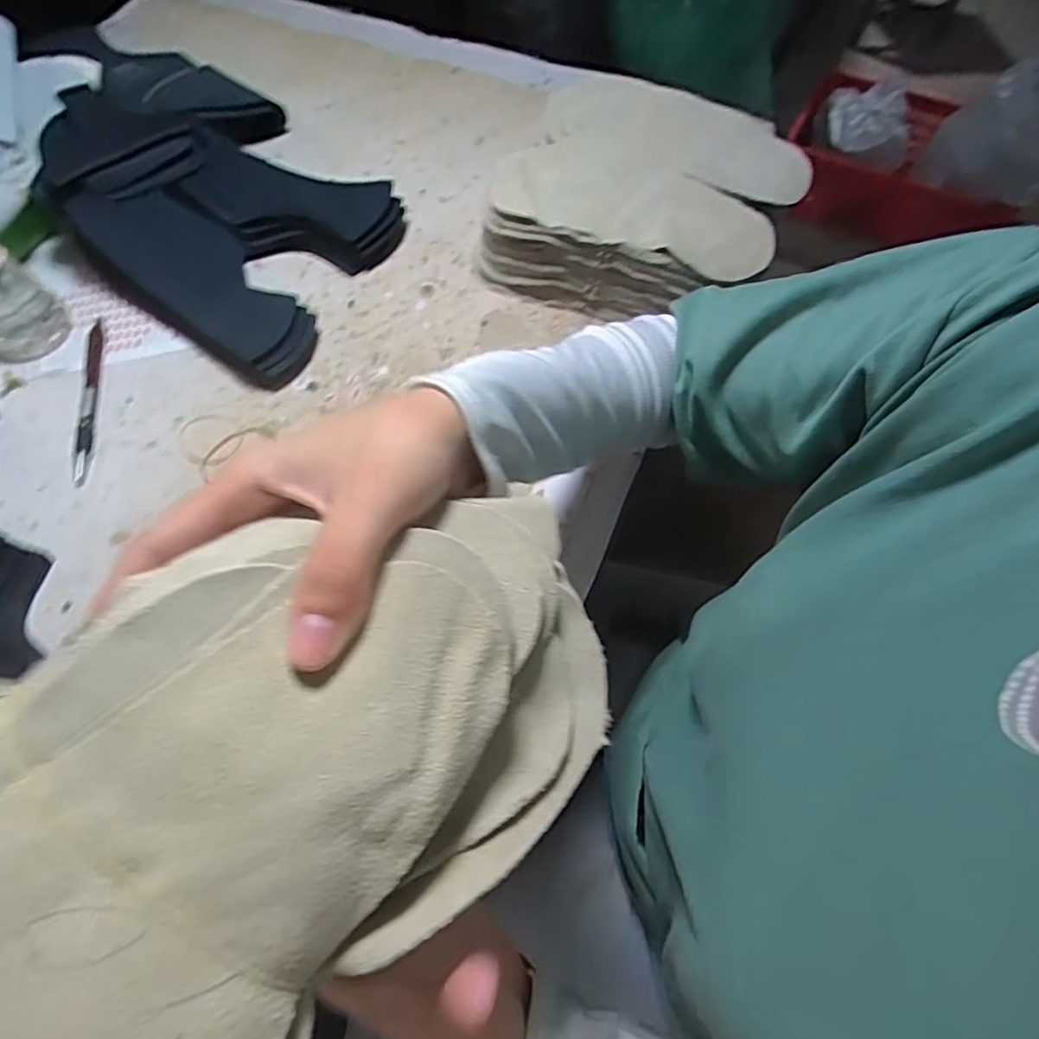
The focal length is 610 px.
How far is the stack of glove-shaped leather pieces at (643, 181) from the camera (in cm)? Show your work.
Edges: (497, 170), (774, 257)
Real span parallel to the image plane ≈ 23.6 cm
Span in the image = √((774 - 497)² + (257 - 170)²) = 290 px
Distance = focal length · real span / span in the image = 610 · 23.6 / 290 = 49.6 cm
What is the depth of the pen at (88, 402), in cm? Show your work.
Edges: (97, 318), (79, 487)
Real span parallel to the image plane ≈ 12.6 cm
Span in the image = √((97 - 79)² + (487 - 318)²) = 170 px
Distance = focal length · real span / span in the image = 610 · 12.6 / 170 = 45.2 cm
